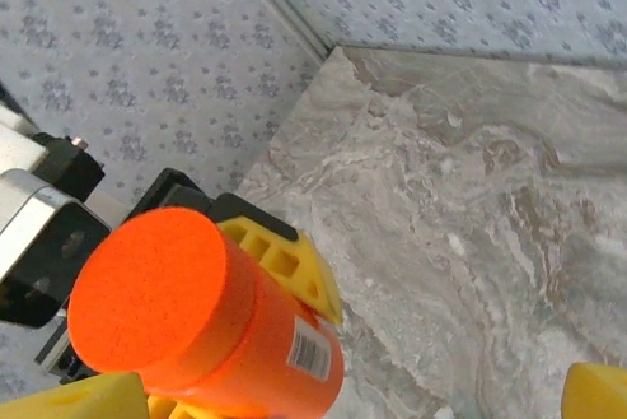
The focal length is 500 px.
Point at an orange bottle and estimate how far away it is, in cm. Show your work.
Pixel: (173, 305)
Edges: (180, 400), (243, 251)
Span in pixels = √((243 − 180)² + (400 − 251)²) = 162 px
True span ≈ 4.6 cm
Distance from the camera = focal length × true span ÷ span in pixels = 500 × 4.6 ÷ 162 = 14.2 cm
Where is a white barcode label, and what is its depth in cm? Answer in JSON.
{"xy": [309, 355], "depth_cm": 18.0}
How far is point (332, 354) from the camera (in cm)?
20.2
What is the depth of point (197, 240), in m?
0.14
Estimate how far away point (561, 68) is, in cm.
58.7
